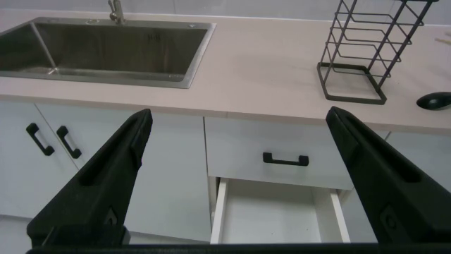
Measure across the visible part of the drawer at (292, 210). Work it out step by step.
True span ≈ 32.4 cm
Edge pixels: (215, 211), (341, 210)
Span in the image = √((341 - 215)² + (211 - 210)²) = 126 px
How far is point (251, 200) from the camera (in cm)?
74.6
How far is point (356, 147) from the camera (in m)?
0.102
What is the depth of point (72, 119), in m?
0.525
